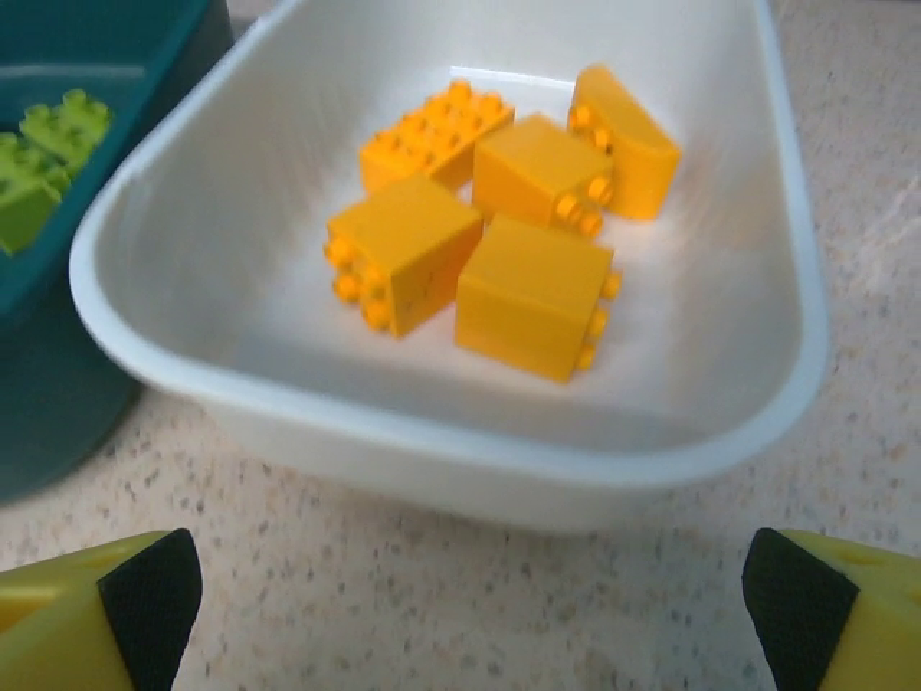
Q1. is one of the yellow-orange legos thinner than 6 centimetres across
A1. yes

Q2. depth check: the white container at pixel 432,446 vs the teal container at pixel 56,387, which is farther
A2. the teal container

Q3. I want to know how far the yellow-orange legos is from the camera.
A3. approximately 15.6 centimetres

